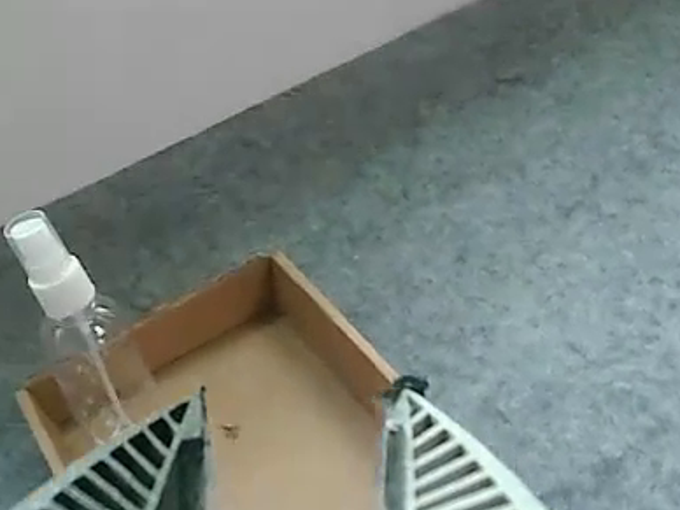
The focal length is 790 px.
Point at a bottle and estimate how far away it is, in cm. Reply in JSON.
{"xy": [100, 370], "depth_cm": 35.0}
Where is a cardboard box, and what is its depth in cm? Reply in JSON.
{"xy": [295, 379], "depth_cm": 41.7}
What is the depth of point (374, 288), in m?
0.451
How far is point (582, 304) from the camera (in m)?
0.425
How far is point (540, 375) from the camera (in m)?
0.400
